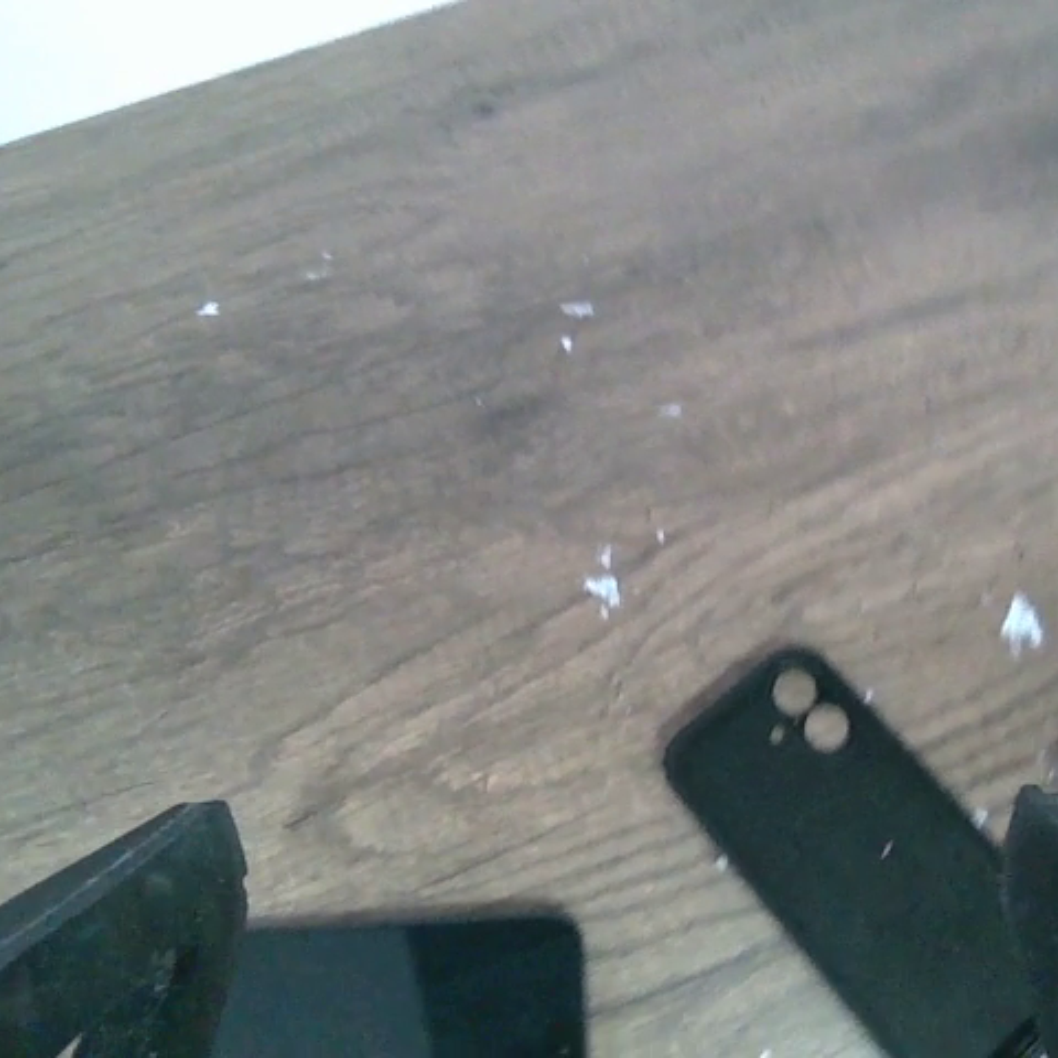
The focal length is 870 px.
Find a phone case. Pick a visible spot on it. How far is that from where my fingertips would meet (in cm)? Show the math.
Where the fingertips would meet: at (622, 851), depth ≈ 9.5 cm
Phone case: at (851, 843), depth ≈ 30.7 cm
Forward = object depth − fingertip depth = 30.7 − 9.5 = 21.2 cm
Right of the fingertips ≈ 8.3 cm
Down from the fingertips ≈ 7.5 cm
Total distance = √(forward² + right² + down²) = √(21.2² + 8.3² + 7.5²) = 24.0 cm
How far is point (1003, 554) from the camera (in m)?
0.346
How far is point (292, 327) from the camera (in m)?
0.417
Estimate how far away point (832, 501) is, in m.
0.360
